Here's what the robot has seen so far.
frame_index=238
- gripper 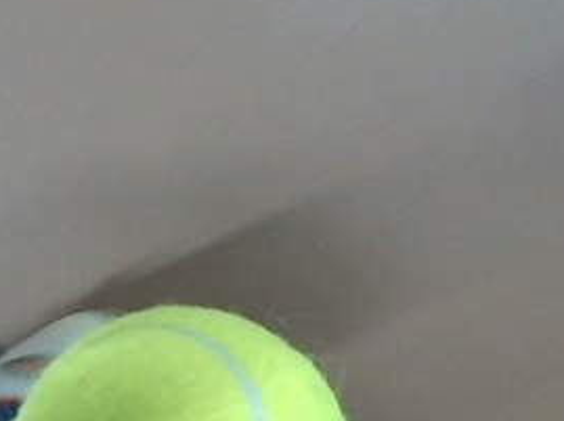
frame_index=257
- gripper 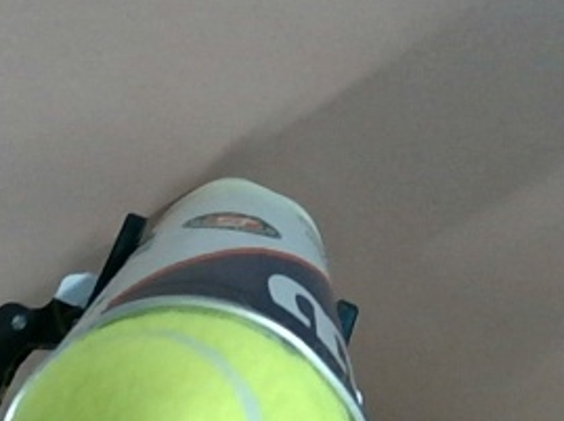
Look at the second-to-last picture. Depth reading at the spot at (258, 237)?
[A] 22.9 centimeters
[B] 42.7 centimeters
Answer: B
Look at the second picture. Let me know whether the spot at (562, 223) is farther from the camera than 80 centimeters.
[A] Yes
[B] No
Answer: B
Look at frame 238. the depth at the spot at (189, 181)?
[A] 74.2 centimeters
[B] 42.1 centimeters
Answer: B
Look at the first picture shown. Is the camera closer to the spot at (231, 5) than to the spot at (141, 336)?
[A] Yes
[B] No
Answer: B
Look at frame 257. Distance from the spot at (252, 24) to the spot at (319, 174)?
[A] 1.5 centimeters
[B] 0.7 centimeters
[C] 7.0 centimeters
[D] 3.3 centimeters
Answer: C
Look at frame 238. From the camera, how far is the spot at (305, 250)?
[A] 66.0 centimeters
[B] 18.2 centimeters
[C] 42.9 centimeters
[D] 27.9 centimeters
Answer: C
